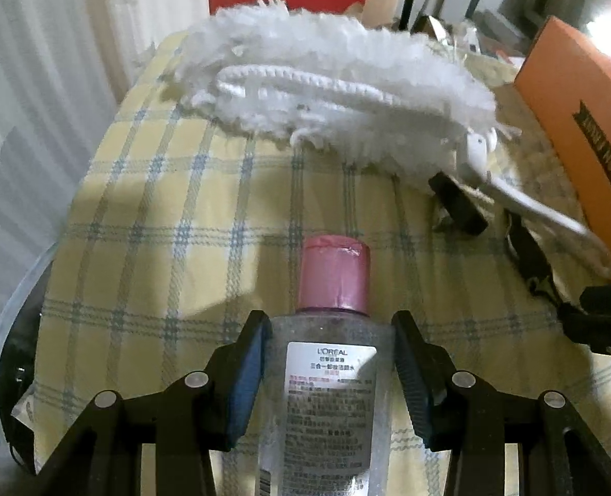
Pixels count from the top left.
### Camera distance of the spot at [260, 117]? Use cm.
17.0 cm

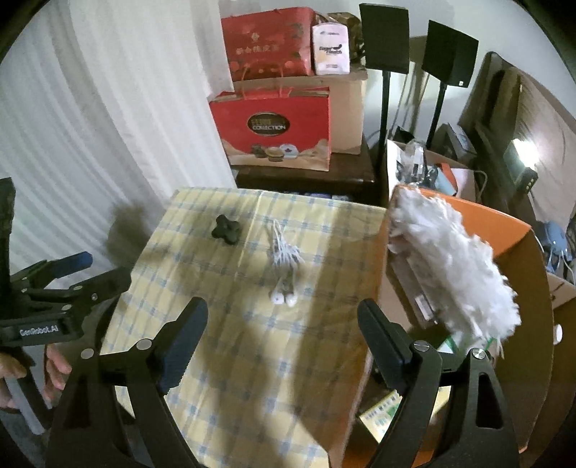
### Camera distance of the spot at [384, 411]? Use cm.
13.3 cm

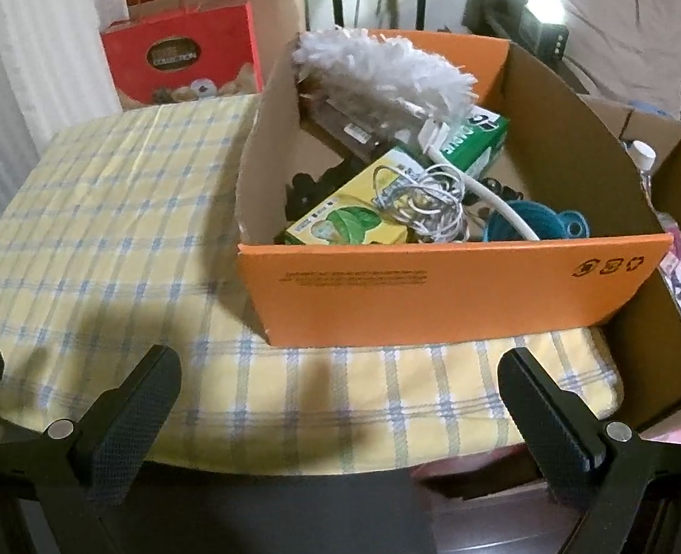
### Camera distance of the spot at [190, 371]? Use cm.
22.1 cm

